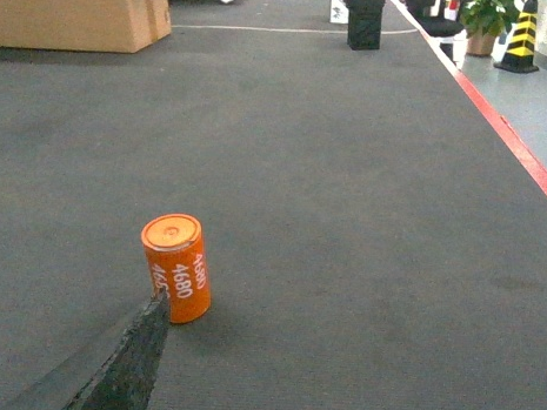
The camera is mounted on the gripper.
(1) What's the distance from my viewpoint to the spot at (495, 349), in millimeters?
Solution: 369 millimeters.
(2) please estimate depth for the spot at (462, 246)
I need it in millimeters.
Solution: 488 millimeters.
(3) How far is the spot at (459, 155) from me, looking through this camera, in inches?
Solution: 27.0 inches.
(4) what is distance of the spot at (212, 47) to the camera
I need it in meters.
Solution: 1.250 meters.
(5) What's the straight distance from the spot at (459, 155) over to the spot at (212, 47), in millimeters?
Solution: 789 millimeters.
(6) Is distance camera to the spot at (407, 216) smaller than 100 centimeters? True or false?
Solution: True.
